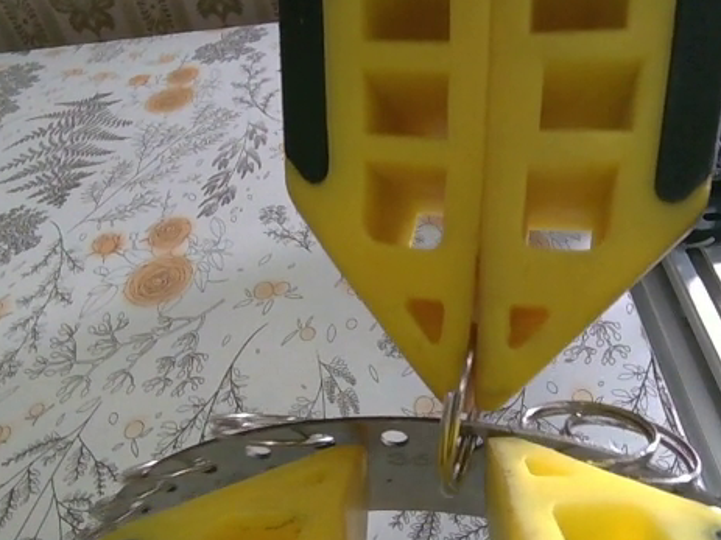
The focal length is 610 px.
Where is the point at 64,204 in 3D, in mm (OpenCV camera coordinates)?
(-199, -45, 426)

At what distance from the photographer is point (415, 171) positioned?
0.07m

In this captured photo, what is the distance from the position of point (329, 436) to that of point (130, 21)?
0.68 metres

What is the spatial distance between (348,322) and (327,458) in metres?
0.23

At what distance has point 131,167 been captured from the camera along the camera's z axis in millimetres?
446

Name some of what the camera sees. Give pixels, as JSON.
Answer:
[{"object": "small wire ring", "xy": [457, 424]}]

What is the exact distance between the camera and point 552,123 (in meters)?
0.07

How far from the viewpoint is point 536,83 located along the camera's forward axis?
0.07 meters

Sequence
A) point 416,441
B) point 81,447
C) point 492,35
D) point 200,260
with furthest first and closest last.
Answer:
point 200,260, point 81,447, point 416,441, point 492,35

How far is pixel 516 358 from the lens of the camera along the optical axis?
75mm

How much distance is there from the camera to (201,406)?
291 mm

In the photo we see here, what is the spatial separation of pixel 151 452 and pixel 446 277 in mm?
241

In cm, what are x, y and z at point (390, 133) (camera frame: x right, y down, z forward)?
(0.4, -1.8, 7.9)

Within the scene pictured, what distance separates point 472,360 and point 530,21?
0.04 meters

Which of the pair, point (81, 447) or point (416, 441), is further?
point (81, 447)

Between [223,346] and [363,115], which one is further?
[223,346]

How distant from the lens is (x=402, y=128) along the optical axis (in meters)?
0.08

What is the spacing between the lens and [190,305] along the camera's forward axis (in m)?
0.34
